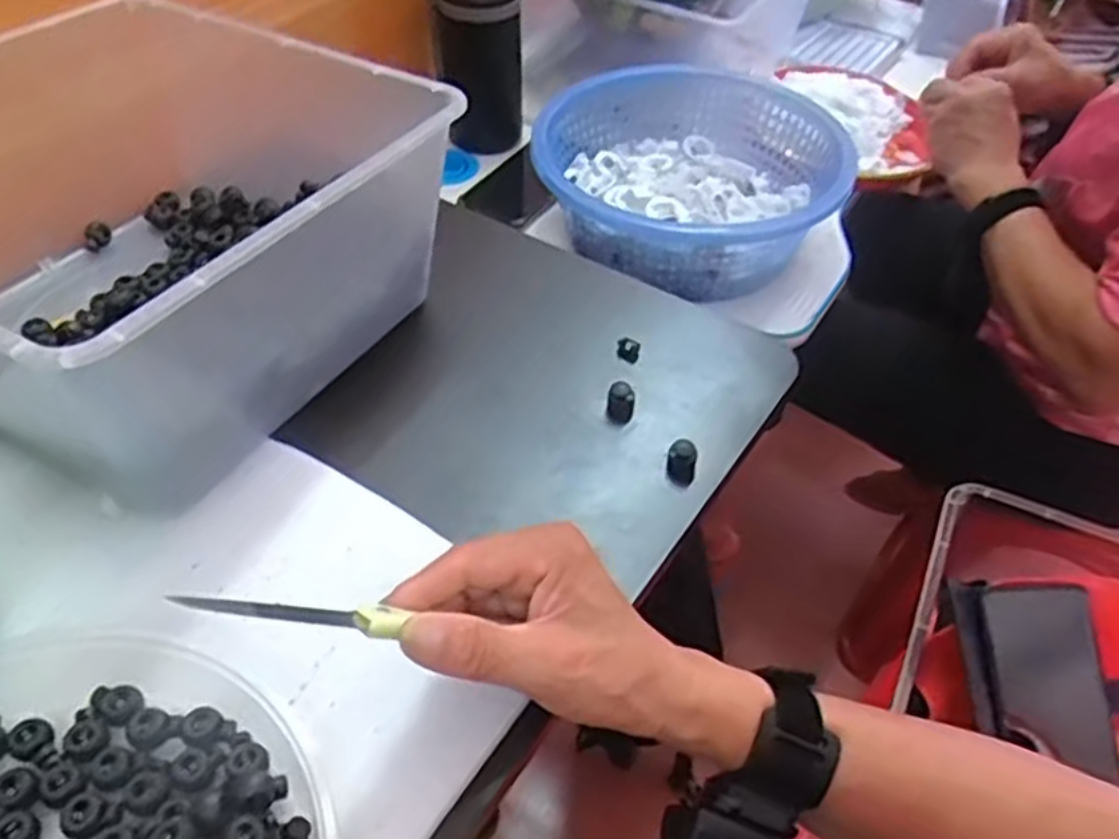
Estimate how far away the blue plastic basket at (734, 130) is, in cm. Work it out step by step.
Edges: (533, 169), (858, 169)
True span ≈ 29.4 cm
Apparent span = 858 − 533 = 325 px
Focal length ≈ 870 px
Distance = focal length × true span / apparent span = 870 × 29.4 / 325 = 78.7 cm
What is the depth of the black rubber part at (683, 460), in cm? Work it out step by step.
Edges: (685, 438), (677, 486)
True span ≈ 2.8 cm
Apparent span = √((685 − 677)² + (486 − 438)²) = 49 px
Distance = focal length × true span / apparent span = 870 × 2.8 / 49 = 49.7 cm
